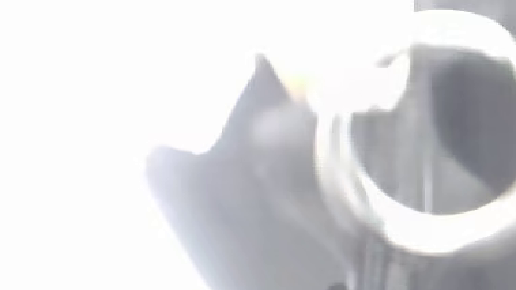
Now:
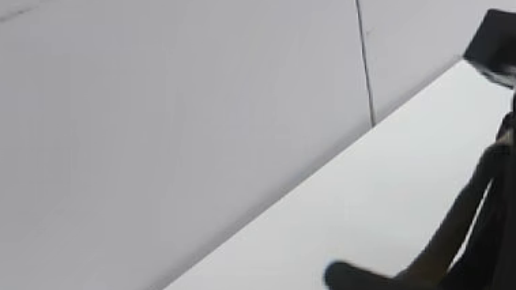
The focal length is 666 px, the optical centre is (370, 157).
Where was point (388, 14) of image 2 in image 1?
out of view
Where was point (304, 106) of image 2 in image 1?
out of view
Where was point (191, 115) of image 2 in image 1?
out of view
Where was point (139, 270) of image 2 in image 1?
out of view
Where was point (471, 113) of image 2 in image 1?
out of view
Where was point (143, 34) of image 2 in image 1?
out of view
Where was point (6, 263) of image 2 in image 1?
out of view
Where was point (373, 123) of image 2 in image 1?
out of view
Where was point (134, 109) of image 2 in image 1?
out of view
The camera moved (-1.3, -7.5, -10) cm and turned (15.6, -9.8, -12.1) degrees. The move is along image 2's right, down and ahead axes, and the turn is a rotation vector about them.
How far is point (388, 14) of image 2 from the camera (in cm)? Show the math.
In image 1: out of view, so can't triangulate
Depth: about 57.5 cm
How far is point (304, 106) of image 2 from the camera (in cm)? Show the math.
In image 1: out of view, so can't triangulate
Depth: about 53.5 cm
